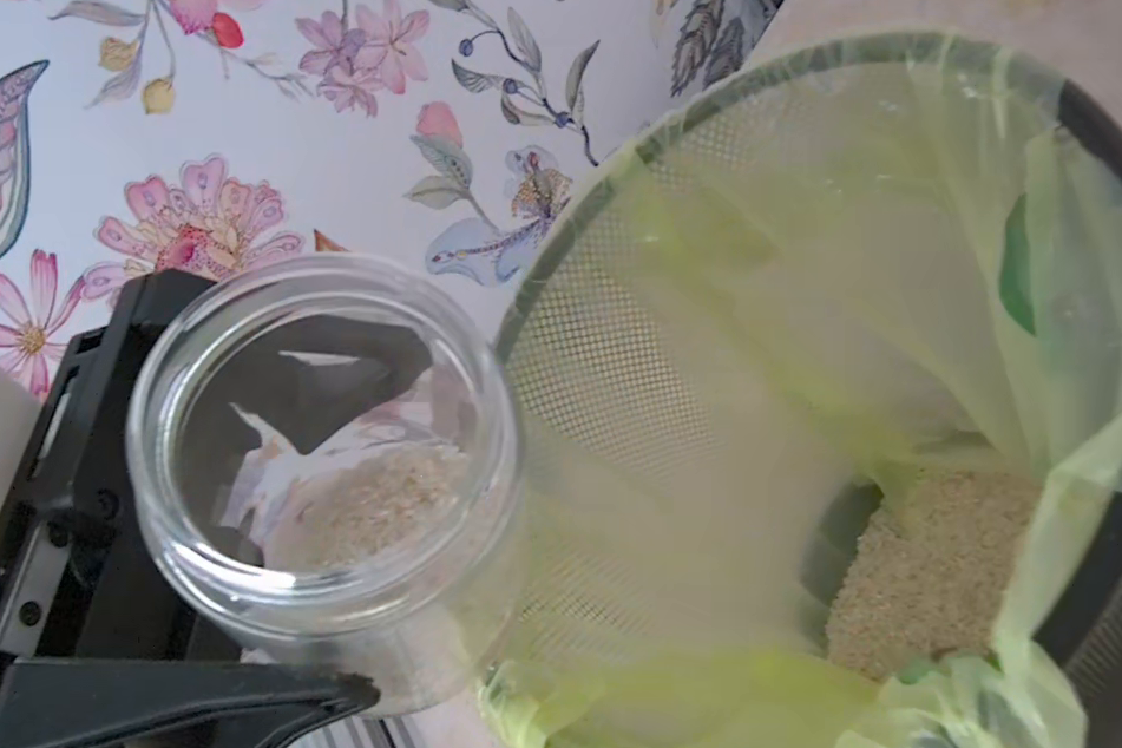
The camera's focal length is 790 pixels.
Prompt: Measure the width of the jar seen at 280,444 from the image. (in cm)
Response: about 9 cm

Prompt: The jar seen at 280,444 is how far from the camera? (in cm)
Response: about 19 cm

